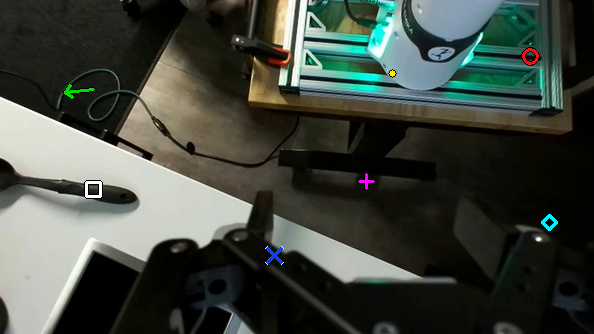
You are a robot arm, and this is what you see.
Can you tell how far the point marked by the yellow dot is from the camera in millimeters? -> 596 mm
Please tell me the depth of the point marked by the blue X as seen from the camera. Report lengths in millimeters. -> 99 mm
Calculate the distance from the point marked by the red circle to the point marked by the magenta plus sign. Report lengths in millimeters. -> 877 mm
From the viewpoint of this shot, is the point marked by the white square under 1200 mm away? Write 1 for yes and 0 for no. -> 1
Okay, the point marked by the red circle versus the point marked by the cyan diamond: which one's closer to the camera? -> the point marked by the red circle
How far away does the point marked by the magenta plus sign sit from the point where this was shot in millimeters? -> 1442 mm
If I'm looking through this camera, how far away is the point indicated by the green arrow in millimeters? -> 1537 mm
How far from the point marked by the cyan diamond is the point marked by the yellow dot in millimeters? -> 1246 mm
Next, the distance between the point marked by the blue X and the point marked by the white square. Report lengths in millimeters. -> 567 mm
